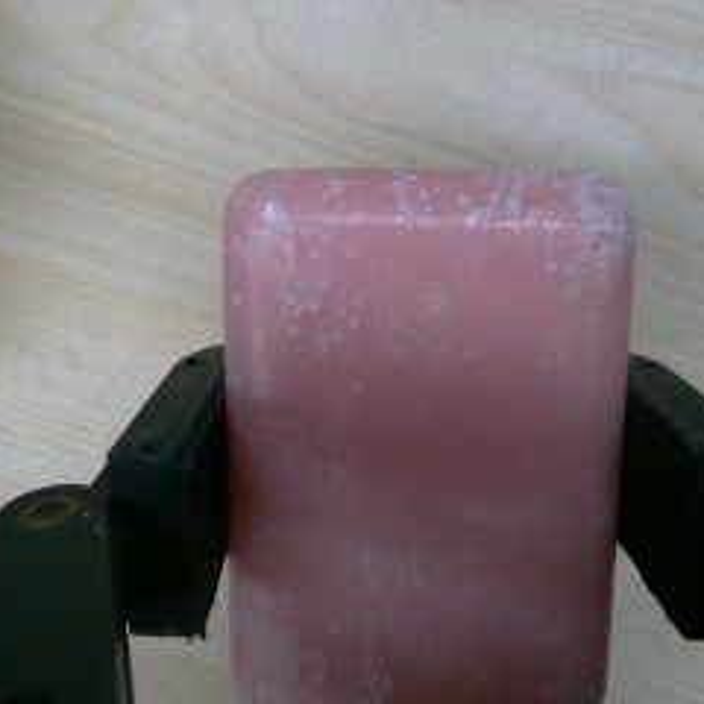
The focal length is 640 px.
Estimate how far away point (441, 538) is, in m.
0.08
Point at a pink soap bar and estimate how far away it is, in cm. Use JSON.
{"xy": [429, 286], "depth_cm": 7.4}
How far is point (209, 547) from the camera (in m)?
0.08
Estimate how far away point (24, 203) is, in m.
0.15
